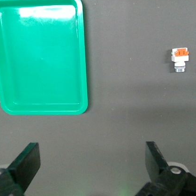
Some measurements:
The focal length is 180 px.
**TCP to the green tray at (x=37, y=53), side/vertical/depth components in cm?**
left by 18.3 cm; up by 12.3 cm; forward by 37.0 cm

